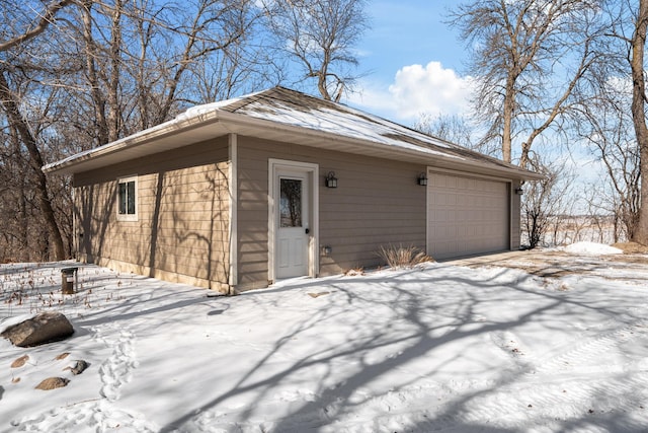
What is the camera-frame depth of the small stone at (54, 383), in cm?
278.5
